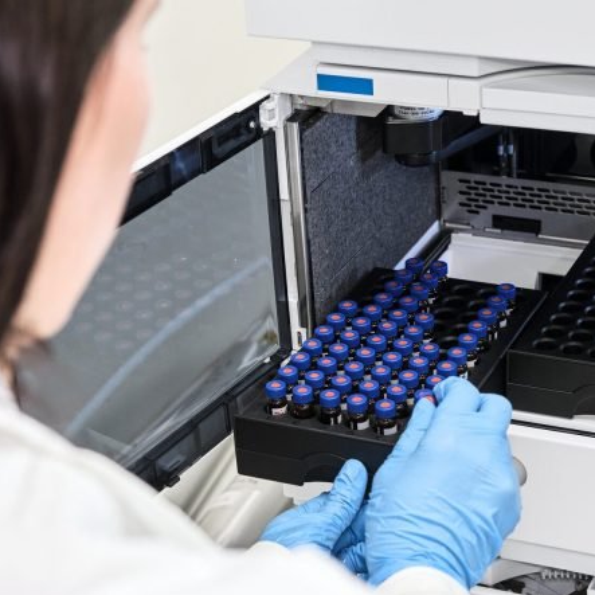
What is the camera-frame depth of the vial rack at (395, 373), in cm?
100.0
